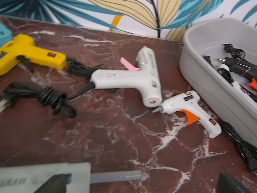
Along the tool's pointing axis, how far past the tip is the grey glue gun near column 15, row 183? Reply in plain English.
Answer:
The grey glue gun near column 15, row 183: 5.9 cm.
Need to align with the grey glue gun near column 15, row 183: what's my horizontal and vertical correction? Reply in plain English.
Answer:
Move the gripper 14.6 cm to the left and 8.8 cm down.
